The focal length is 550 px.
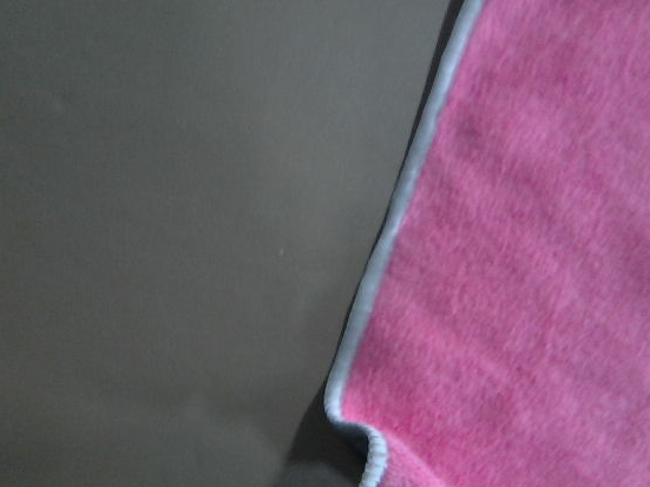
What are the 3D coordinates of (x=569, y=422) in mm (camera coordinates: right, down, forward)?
(86, 63, 194)

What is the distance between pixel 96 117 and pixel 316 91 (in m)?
0.073

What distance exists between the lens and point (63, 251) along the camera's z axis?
0.588ft

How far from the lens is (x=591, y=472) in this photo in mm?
196

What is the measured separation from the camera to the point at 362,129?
7.41 inches

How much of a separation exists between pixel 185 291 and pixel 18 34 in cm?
10.0

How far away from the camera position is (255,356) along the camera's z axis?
0.186 meters

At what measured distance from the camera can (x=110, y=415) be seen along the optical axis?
0.181 metres

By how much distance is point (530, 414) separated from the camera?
0.632 ft

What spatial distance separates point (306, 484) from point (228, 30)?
15.6 cm

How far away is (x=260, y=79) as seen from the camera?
0.606 ft

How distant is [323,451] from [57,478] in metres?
0.089

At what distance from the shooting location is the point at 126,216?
18.1 cm

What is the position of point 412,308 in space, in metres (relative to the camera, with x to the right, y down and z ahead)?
(0.030, 0.022, 0.190)

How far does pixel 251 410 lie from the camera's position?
18.6 centimetres

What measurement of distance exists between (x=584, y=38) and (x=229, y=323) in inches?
6.22

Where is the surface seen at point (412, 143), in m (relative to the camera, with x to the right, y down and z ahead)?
(0.030, -0.035, 0.190)

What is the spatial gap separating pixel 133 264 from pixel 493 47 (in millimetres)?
143
